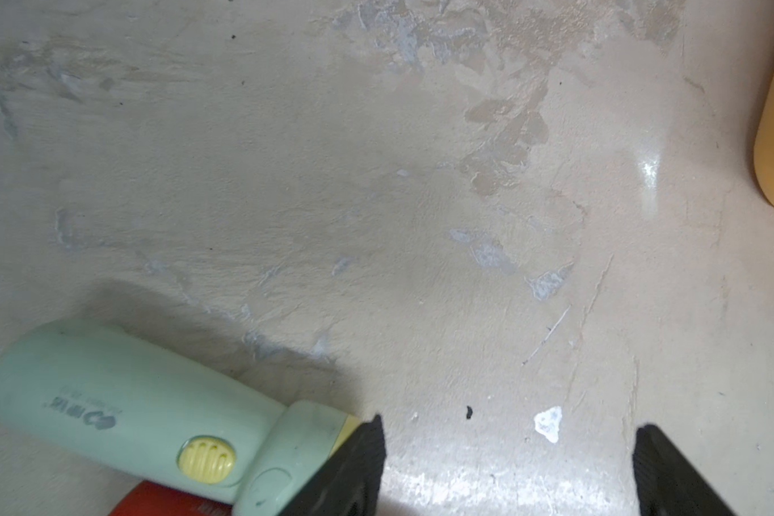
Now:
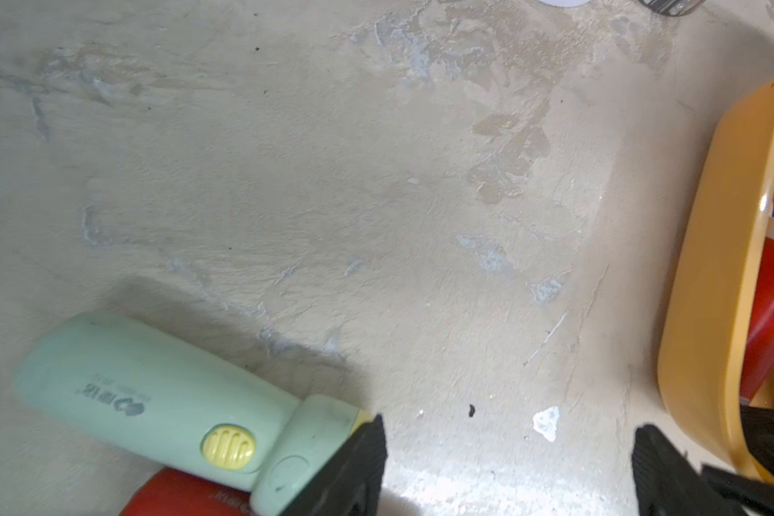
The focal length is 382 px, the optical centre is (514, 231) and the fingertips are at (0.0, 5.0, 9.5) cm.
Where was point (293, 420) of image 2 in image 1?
[275, 429]
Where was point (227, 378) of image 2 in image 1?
[207, 386]
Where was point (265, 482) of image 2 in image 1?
[245, 496]
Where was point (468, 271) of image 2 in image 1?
[463, 267]
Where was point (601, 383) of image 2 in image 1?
[606, 381]
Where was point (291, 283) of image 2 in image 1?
[276, 284]
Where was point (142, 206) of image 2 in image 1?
[117, 207]
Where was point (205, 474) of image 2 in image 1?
[185, 488]
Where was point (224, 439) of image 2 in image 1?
[201, 451]
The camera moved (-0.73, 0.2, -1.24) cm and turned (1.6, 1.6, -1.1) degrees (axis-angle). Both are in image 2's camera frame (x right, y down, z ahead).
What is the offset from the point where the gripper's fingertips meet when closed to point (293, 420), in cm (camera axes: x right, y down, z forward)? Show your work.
In image 1: (275, 429)
Lens distortion: small
Without the rotation = (275, 429) rotated by (-1.6, -1.6, 1.1) degrees = (252, 442)
Parallax in x = 252 - 293 = -41 px
Pixels from centre = 252 - 514 = -262 px
Depth = (focal length * move right - pixels from centre * move ahead) / parallax = (382 * (-0.73) - (-262) * (-1.24)) / (-41) = (-278.86 - 324.88) / (-41) = -603.74 / (-41) = 14.7 cm
Right of the camera ≈ -8.5 cm
Down from the camera ≈ 6.8 cm
From the fingertips = (right, down, depth) - fingertips = (-8.5, 6.8, 14.7) - (0.0, 5.0, 9.5) = (-8.5, 1.8, 5.2) cm
Between the fingers? no
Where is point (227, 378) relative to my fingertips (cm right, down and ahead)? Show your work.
In image 1: (207, 386)
Lens distortion: small
Without the rotation = (207, 386) rotated by (-1.6, -1.6, 1.1) degrees = (182, 396)
Parallax in x = 182 - 227 = -45 px
Pixels from centre = 182 - 514 = -332 px
Depth = (focal length * move right - pixels from centre * move ahead) / parallax = (382 * (-0.73) - (-332) * (-1.24)) / (-45) = (-278.86 - 411.68) / (-45) = -690.54 / (-45) = 15.3 cm
Right of the camera ≈ -11.5 cm
Down from the camera ≈ 5.6 cm
From the fingertips = (right, down, depth) - fingertips = (-11.5, 5.6, 15.3) - (0.0, 5.0, 9.5) = (-11.5, 0.6, 5.8) cm
Between the fingers? no
